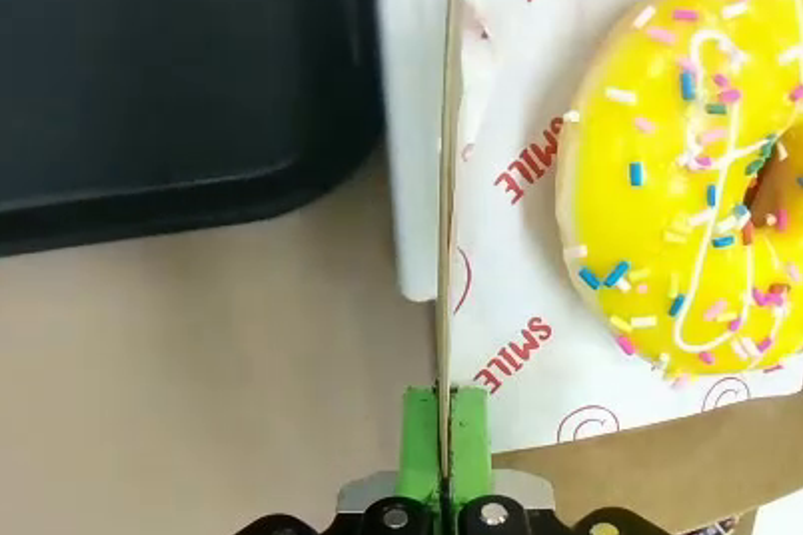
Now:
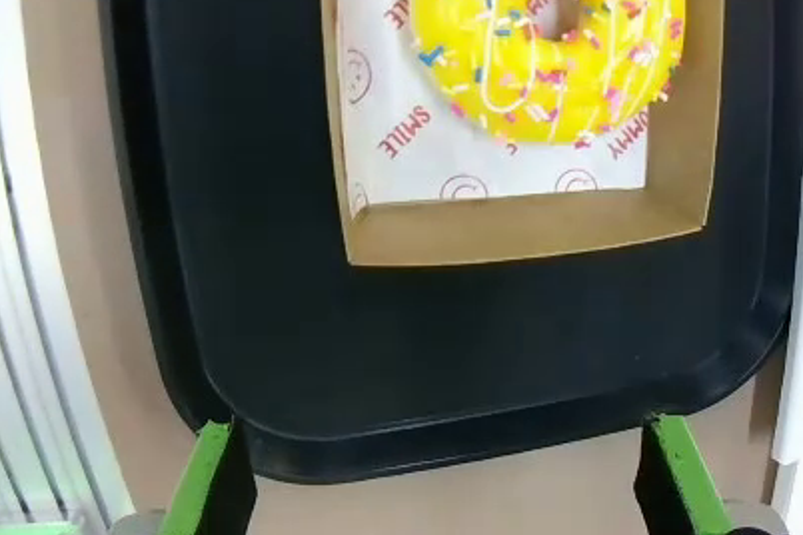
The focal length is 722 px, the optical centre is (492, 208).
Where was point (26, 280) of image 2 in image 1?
out of view
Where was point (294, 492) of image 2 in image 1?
out of view
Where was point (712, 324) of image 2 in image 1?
[293, 107]
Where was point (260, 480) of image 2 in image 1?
out of view
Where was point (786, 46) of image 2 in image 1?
out of view
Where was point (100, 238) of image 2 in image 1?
out of view
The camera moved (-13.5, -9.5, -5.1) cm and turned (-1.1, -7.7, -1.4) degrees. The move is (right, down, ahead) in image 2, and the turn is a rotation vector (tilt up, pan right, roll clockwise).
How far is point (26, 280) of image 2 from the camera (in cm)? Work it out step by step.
Same point in image 1: out of view, so can't triangulate
Estimated depth ≈ 35.1 cm
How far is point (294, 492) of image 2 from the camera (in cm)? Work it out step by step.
Same point in image 1: out of view, so can't triangulate
Estimated depth ≈ 27.9 cm
